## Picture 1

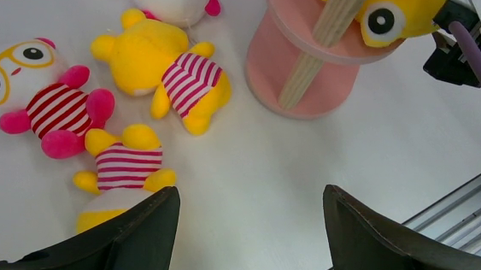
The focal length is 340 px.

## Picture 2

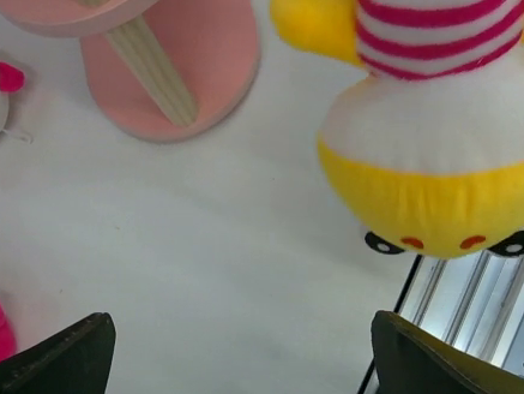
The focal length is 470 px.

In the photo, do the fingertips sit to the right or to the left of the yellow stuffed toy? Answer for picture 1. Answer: right
